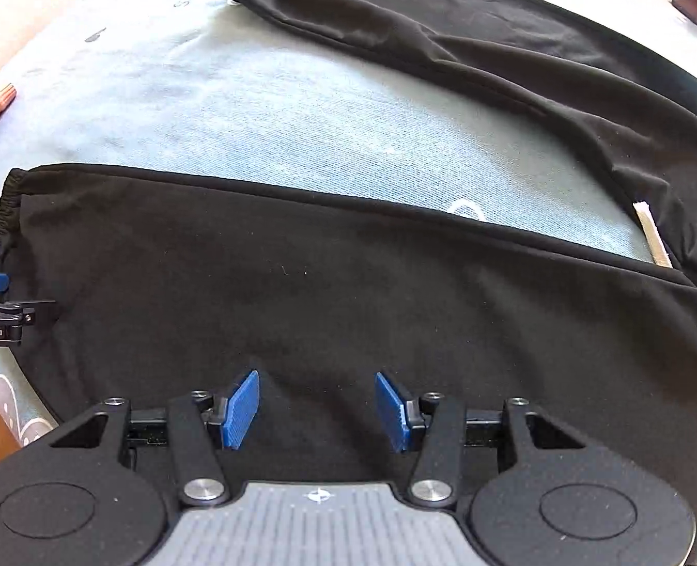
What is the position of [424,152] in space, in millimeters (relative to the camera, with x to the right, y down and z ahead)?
(48, -82, 230)

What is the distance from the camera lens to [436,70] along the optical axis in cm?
24.7

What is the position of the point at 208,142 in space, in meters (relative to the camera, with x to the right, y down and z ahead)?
(-0.101, -0.104, 0.258)

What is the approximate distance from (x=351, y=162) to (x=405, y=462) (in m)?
0.174

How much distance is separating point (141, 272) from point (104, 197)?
8.6 cm

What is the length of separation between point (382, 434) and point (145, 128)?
29.6 centimetres

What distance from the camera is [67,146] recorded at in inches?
11.71

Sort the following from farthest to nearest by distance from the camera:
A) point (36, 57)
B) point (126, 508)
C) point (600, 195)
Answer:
point (36, 57), point (600, 195), point (126, 508)

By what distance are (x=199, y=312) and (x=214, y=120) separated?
15.3cm

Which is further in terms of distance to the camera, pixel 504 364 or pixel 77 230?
pixel 77 230

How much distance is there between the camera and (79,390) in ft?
0.675

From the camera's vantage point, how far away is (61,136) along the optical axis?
31.0 centimetres

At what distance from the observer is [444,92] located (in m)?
0.246

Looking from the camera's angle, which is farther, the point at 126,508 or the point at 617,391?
the point at 617,391

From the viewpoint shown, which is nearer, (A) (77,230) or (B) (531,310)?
(B) (531,310)

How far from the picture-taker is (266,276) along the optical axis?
21.0cm

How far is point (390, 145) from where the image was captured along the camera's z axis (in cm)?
23.4

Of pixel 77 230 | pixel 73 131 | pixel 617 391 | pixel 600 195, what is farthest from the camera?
pixel 73 131

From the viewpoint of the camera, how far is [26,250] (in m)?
0.255

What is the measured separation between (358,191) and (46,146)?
363mm

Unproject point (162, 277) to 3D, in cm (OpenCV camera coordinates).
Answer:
(-11.5, -0.4, 22.1)

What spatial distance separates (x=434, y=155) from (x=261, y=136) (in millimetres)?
118

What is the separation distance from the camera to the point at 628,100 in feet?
0.698
